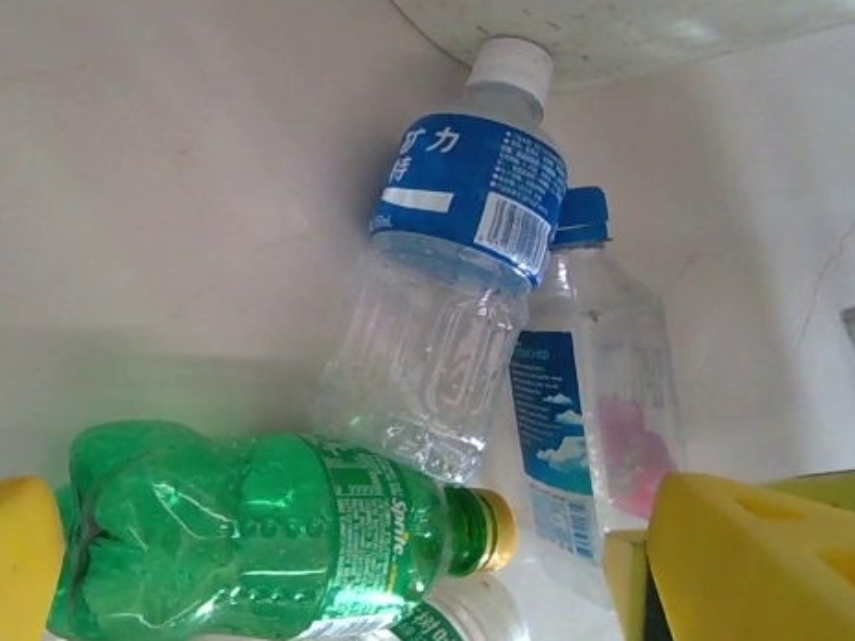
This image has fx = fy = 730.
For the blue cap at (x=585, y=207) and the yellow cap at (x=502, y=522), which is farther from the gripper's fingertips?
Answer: The blue cap
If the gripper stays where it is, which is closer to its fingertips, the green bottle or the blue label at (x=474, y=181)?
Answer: The green bottle
